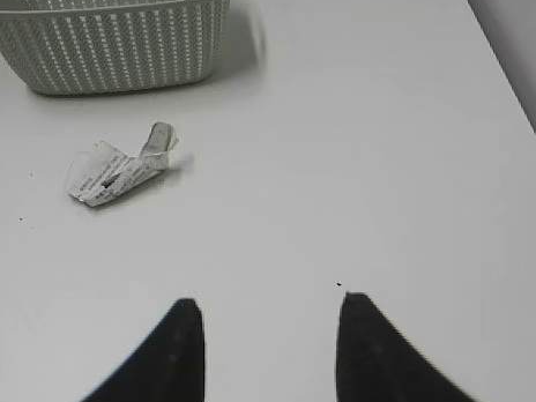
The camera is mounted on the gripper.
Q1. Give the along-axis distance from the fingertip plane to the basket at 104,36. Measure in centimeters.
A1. about 37.7 cm

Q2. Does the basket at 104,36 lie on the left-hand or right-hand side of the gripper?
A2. left

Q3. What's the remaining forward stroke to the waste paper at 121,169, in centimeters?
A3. about 31.3 cm

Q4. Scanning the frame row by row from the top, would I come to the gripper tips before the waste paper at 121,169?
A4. no

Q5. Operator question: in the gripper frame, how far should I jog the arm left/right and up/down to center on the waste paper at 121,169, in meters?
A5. left by 0.110 m, down by 0.068 m

